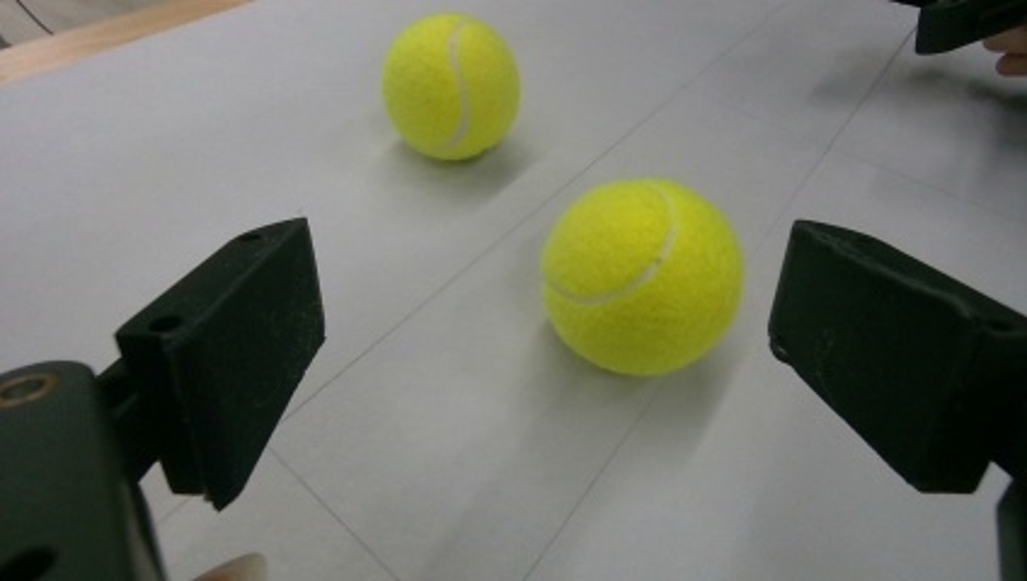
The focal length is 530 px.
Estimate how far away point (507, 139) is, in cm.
28.5
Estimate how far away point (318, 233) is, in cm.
22.9
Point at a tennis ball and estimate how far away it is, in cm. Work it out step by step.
Pixel: (640, 252)
Endpoints: (543, 277), (742, 277)
Apparent size = 742 - 543 = 199 px
Physical size: about 6.1 cm
Depth = focal length * physical size / apparent size = 530 * 6.1 / 199 = 16.2 cm
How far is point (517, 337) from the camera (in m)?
0.197
